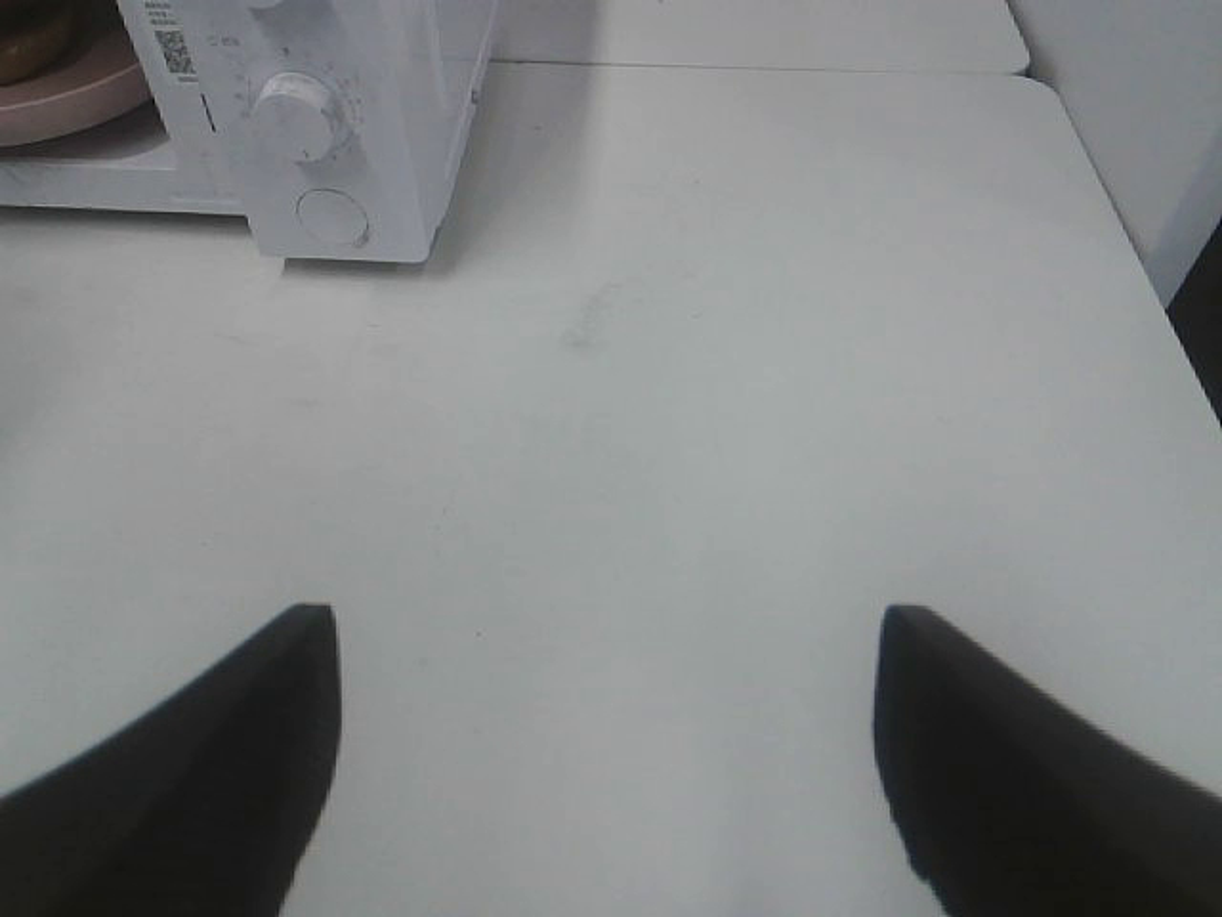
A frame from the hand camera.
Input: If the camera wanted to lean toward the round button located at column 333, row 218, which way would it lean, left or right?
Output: left
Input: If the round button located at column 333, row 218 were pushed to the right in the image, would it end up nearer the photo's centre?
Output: yes
